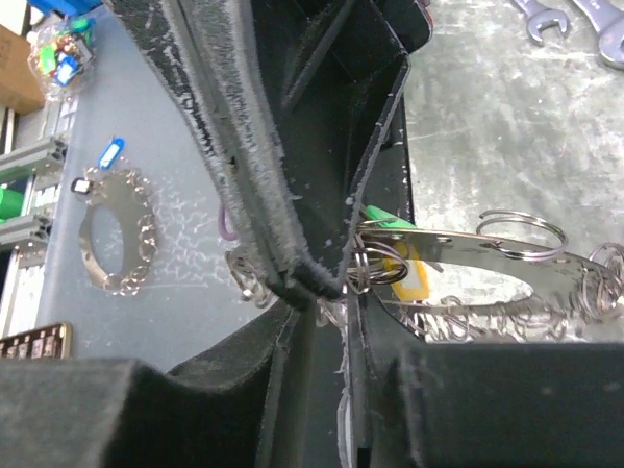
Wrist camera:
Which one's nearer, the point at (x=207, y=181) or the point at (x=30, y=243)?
The point at (x=207, y=181)
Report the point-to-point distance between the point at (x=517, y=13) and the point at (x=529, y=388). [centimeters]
45.9 centimeters
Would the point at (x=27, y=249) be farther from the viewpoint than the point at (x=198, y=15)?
Yes
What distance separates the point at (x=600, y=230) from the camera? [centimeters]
31.5 centimeters
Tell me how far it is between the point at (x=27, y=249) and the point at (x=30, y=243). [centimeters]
1.5 centimeters
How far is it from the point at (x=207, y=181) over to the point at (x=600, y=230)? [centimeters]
39.4 centimeters
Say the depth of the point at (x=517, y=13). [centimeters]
39.7 centimeters
